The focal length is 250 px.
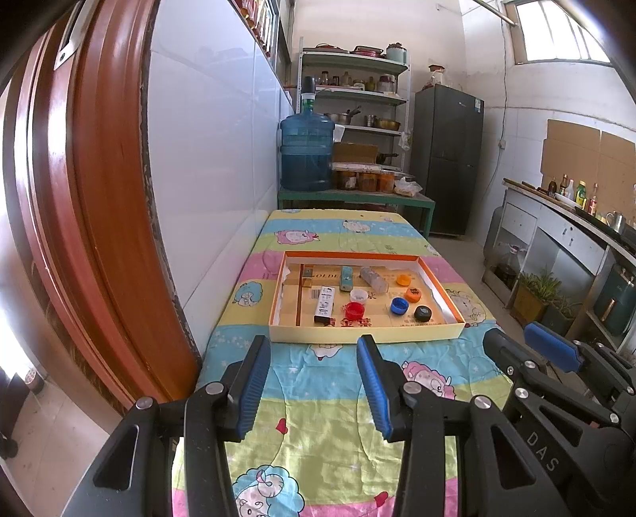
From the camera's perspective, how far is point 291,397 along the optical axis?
26.1 centimetres

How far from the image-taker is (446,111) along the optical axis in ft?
4.992

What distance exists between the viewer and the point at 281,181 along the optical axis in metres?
1.160

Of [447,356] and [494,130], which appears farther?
[494,130]

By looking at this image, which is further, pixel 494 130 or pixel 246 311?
pixel 494 130

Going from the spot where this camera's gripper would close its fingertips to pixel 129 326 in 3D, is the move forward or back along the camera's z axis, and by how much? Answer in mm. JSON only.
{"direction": "forward", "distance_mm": 40}

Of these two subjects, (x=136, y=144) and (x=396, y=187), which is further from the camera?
(x=396, y=187)

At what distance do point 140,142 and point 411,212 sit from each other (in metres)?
2.483

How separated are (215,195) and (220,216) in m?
0.042

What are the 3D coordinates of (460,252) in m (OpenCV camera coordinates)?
(1.309, -0.230, 1.919)

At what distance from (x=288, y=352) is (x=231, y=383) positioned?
24.4 centimetres

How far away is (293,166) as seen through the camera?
1.103m

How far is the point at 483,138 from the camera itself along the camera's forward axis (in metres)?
1.709

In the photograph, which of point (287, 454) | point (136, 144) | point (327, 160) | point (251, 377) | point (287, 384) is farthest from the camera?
point (327, 160)

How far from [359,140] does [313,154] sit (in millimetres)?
1369

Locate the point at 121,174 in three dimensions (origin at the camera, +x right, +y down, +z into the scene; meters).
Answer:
(-0.161, -0.086, 0.142)

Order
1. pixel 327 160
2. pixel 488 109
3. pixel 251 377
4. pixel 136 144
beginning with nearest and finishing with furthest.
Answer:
1. pixel 251 377
2. pixel 136 144
3. pixel 327 160
4. pixel 488 109

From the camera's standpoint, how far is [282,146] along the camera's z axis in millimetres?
1050

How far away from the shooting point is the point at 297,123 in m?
0.968

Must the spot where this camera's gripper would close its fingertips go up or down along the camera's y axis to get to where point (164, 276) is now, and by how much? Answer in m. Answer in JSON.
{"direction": "up", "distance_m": 0.036}

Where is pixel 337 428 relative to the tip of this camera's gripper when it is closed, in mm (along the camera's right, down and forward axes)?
(25, 129, 98)

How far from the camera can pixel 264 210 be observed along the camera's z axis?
0.794 m

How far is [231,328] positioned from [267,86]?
807mm

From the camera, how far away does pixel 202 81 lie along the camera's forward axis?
9.18 inches

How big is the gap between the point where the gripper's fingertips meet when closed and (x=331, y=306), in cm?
25.9

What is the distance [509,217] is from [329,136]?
121.7 centimetres

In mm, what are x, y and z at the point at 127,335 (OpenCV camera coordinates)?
(-172, 53, 172)
